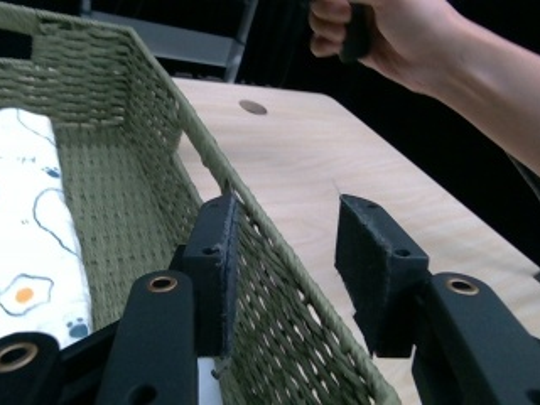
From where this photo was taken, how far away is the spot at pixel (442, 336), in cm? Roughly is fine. 6 centimeters
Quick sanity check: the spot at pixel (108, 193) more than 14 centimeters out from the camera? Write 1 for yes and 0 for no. 1
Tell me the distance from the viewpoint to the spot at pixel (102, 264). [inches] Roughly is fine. 11 inches
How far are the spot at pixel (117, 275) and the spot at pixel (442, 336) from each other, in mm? 253 millimeters
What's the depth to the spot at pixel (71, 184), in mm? 324 millimeters
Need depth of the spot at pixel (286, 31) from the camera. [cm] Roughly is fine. 179 centimeters
